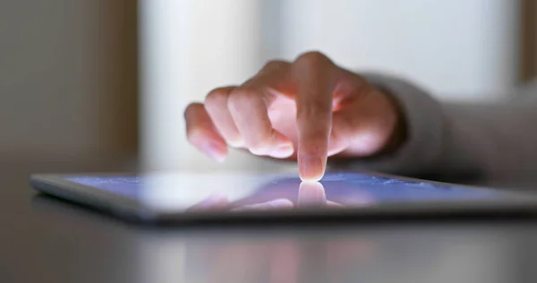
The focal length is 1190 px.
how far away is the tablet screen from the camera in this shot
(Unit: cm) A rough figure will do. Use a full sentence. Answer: From where the picture was taken, the tablet screen is about 61 centimetres away.
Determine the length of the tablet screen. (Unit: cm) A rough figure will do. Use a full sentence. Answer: The longest side of the tablet screen is approximately 22 centimetres.
